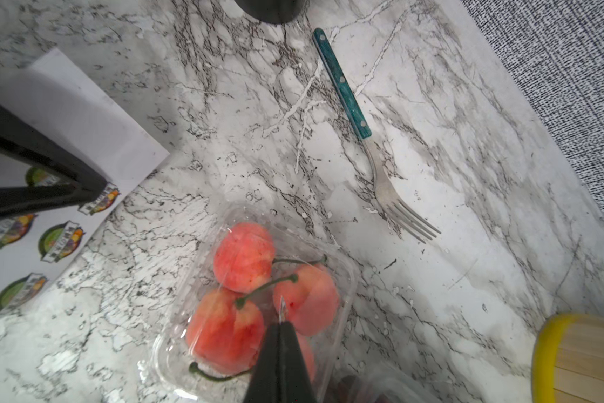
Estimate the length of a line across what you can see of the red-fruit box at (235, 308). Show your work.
Real span ≈ 12.7 cm
Endpoints: (180, 285), (337, 352)
Span in the image = √((337 - 180)² + (352 - 285)²) = 171 px
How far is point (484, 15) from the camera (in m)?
0.37
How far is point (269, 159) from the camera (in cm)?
20.3
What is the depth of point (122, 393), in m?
0.14
